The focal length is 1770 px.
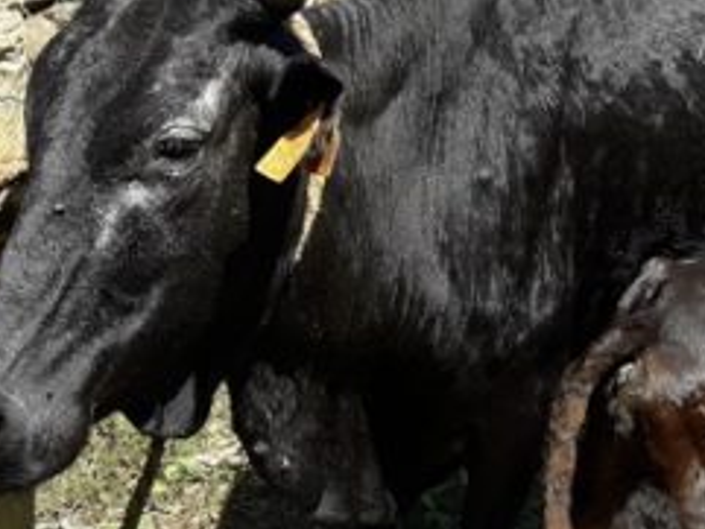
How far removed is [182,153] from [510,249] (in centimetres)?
103

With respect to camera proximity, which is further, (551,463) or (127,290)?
(551,463)

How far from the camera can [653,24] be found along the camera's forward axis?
409 cm

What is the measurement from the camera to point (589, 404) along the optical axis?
348 cm

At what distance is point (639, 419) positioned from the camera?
3344mm

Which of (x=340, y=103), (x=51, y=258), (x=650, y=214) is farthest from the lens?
(x=650, y=214)

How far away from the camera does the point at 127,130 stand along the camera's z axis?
2754mm

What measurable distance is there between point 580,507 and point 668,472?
31 cm

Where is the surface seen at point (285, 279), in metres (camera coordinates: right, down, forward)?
(-0.12, 0.03, 3.19)

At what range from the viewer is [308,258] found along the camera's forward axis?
321cm

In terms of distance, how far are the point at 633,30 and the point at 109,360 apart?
1756 mm

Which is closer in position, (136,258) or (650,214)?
(136,258)

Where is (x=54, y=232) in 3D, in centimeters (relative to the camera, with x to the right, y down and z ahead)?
(-46, -5, 271)

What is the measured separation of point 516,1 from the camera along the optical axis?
3762 millimetres

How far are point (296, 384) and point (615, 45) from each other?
1.15m

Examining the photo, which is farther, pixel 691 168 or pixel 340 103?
pixel 691 168

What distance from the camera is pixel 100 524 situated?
4.39 meters

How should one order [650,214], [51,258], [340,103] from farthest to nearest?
[650,214] > [340,103] > [51,258]

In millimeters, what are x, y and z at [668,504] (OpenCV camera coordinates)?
(612, 465, 3515)

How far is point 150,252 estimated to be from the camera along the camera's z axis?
2.80m

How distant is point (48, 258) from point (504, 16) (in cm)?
139

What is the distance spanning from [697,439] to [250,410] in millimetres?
830

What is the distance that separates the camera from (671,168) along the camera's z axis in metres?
4.08
